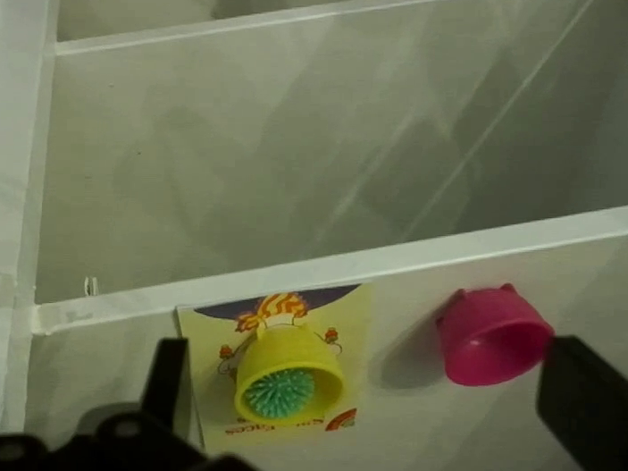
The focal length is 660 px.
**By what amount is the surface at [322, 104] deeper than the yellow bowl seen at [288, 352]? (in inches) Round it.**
11

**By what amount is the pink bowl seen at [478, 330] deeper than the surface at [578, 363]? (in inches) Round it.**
8

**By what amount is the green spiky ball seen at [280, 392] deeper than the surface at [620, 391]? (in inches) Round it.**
8

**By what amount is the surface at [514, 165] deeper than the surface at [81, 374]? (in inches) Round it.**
15

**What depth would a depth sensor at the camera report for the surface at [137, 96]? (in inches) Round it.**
22

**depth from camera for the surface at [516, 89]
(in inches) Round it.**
25

